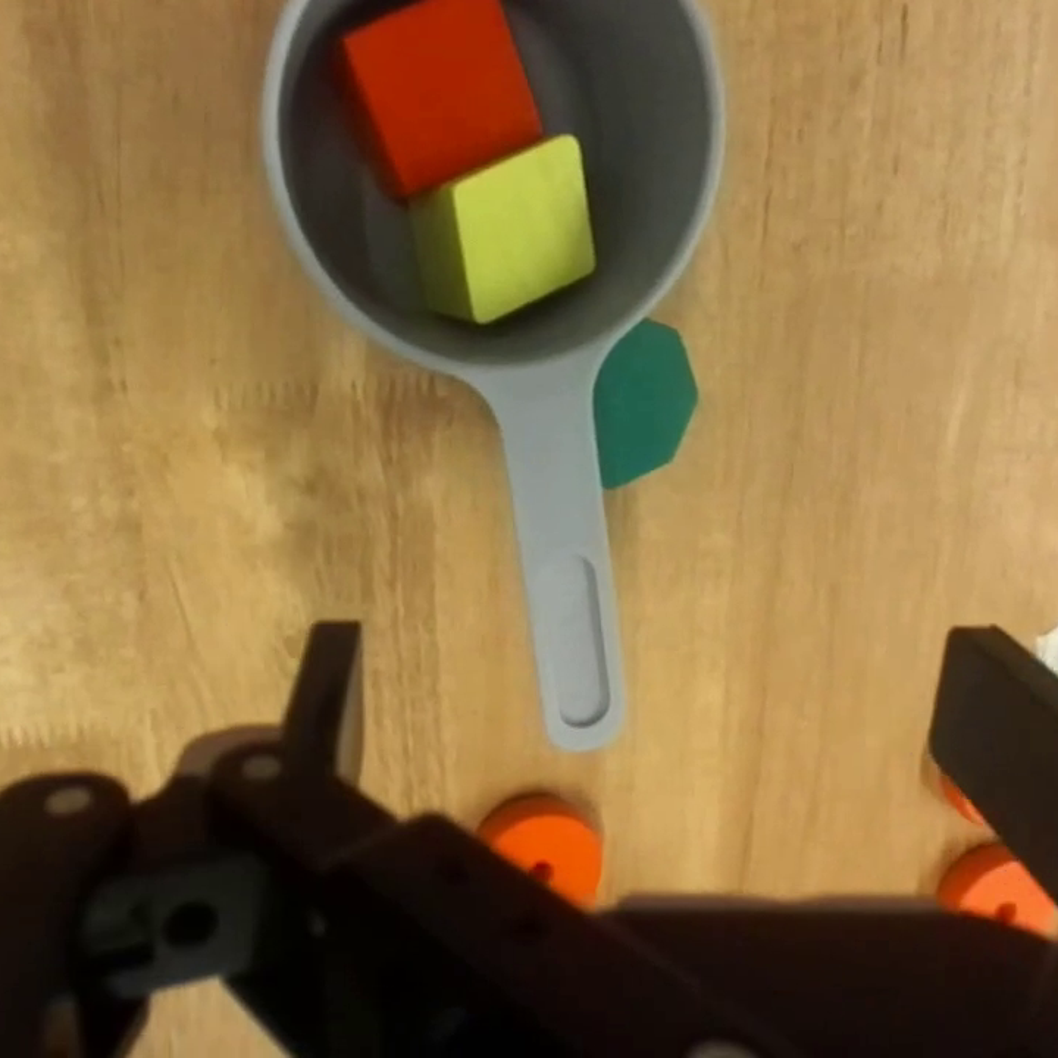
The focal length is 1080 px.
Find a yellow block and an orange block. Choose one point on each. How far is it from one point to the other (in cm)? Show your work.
Yellow block: at (504, 222), depth ≈ 21.6 cm
Orange block: at (432, 71), depth ≈ 21.2 cm
Gap across the image ≈ 3.2 cm
Depth gap = 21.6 − 21.2 = 0.4 cm
Straight-line distance = √(gap across the image² + depth gap²) = √(3.2² + 0.4²) = 3.2 cm
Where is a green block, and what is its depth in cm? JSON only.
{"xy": [648, 384], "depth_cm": 23.0}
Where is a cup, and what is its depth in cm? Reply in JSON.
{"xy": [614, 53], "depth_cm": 23.5}
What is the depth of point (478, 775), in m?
0.29
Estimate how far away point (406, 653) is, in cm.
28.1
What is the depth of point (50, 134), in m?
0.23
